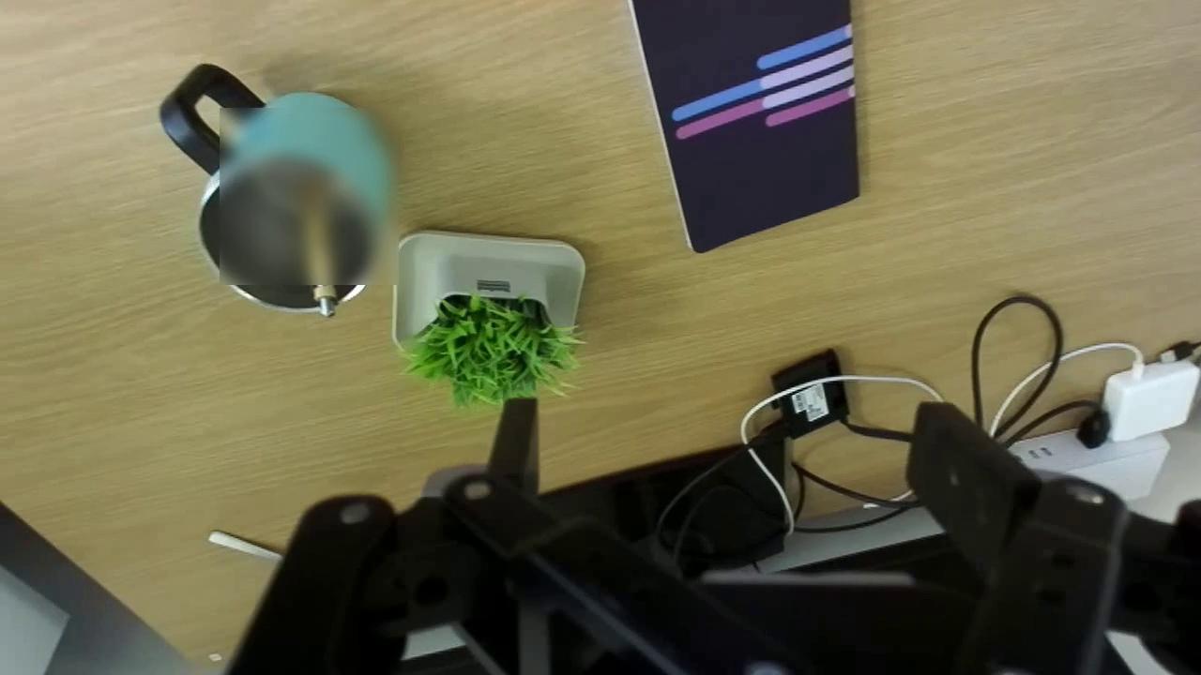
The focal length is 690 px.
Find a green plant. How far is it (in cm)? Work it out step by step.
Location: (494, 348)
Edge pixels: (406, 353), (575, 345)
Size in pixels = sqrt((575 - 406)^2 + (353 - 345)^2) = 169 px
Actual size: about 11.5 cm
Distance from the camera = focal length * actual size / size in pixels = 690 * 11.5 / 169 = 47.0 cm
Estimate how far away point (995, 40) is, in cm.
46.8
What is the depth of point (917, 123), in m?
0.500
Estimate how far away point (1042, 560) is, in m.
0.091
